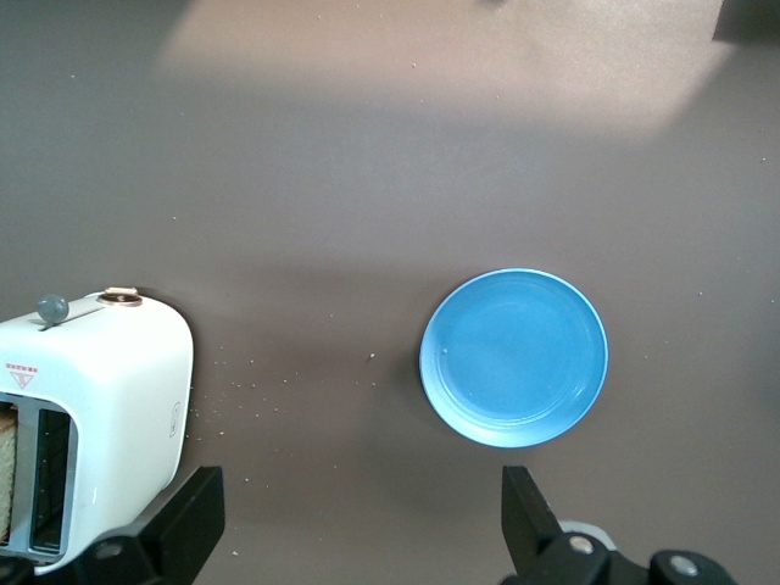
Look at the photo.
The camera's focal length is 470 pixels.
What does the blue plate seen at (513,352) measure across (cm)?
Around 19.7 cm across.
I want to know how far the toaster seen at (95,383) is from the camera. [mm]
Estimated at 366 mm.
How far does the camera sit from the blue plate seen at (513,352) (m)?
I'd estimate 0.518 m.
